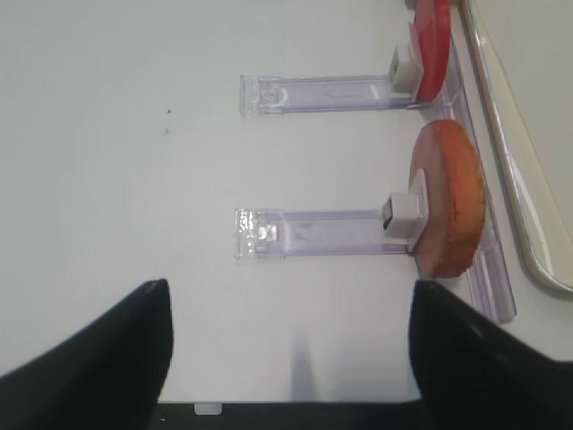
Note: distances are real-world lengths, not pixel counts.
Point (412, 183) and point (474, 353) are 23.4 cm apart.
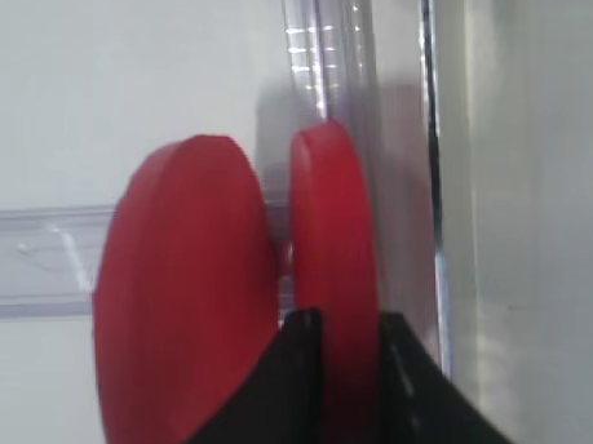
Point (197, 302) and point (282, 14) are 7.8 cm apart.
